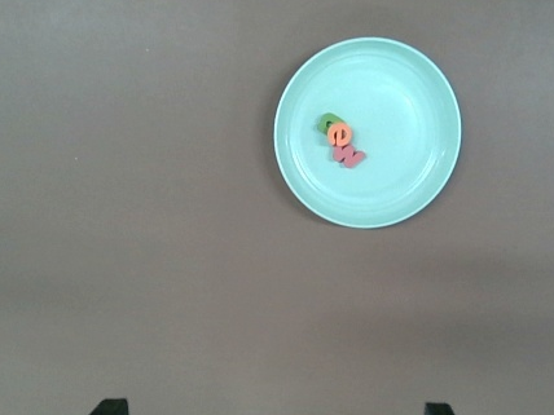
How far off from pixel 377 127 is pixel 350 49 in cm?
8.6

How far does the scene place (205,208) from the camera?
1.874 ft

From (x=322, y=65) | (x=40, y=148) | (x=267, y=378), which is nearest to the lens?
(x=322, y=65)

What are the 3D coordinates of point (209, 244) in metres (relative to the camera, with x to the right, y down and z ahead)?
(-0.077, 0.043, 0.578)

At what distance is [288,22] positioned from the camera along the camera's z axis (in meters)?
0.533

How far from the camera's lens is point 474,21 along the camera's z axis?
52.4cm

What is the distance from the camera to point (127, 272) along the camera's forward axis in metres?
0.588

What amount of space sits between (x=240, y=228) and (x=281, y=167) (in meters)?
0.090

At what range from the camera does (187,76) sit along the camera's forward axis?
1.793 ft

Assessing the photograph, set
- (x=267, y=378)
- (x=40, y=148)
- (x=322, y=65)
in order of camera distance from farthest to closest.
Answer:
(x=267, y=378), (x=40, y=148), (x=322, y=65)

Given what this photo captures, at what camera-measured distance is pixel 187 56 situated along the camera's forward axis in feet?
1.780

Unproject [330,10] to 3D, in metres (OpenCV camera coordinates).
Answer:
(0.057, -0.205, 0.529)

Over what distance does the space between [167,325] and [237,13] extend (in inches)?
14.11

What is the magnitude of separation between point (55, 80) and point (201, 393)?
0.394 m

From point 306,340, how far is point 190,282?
6.02 inches

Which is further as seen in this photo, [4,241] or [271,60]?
[4,241]

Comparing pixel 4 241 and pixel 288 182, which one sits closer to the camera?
pixel 288 182

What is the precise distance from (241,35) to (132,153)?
17.3cm

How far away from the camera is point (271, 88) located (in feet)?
1.790

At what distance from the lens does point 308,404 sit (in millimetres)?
609

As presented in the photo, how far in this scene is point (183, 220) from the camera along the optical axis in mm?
575

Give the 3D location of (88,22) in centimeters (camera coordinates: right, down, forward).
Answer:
(-19.4, -19.1, 54.0)
